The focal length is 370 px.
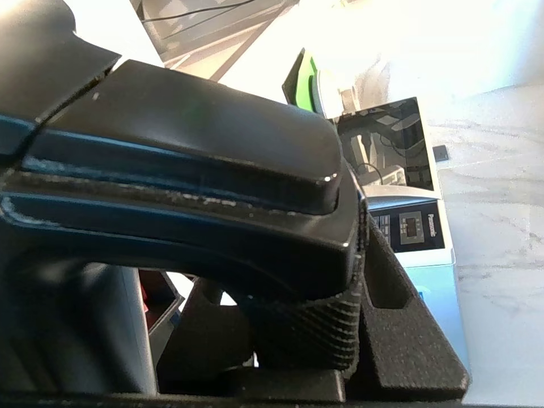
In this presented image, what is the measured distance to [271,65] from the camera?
78.3 cm

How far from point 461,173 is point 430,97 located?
45.4 centimetres

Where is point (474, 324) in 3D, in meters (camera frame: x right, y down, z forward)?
(0.397, 0.237, 0.719)

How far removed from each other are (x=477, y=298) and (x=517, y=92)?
89.6cm

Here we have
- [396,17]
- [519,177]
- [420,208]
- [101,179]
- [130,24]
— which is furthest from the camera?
[396,17]

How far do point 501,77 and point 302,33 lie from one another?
779mm

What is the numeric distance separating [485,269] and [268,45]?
677 mm

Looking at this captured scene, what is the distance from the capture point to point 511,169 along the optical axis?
1.006 m

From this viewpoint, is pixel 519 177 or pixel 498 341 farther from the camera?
pixel 519 177

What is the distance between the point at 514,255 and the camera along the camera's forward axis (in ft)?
2.623

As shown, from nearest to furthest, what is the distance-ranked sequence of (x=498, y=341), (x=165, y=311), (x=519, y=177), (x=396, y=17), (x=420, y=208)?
(x=165, y=311), (x=420, y=208), (x=498, y=341), (x=519, y=177), (x=396, y=17)

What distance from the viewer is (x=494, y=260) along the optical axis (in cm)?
81.1

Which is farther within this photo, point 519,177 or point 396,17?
point 396,17

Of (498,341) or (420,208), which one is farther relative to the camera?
(498,341)

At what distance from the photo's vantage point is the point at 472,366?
0.655m

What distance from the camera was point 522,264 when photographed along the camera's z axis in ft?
2.543

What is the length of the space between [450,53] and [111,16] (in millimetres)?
1274

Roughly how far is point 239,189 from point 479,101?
1530 mm

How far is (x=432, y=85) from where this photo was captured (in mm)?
1383

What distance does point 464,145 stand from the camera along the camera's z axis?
117.6 cm

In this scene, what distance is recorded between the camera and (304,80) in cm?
94.9

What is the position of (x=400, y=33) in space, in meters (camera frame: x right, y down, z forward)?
(0.459, -0.607, 1.306)

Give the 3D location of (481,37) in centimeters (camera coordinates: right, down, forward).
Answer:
(71.1, -56.6, 124.7)
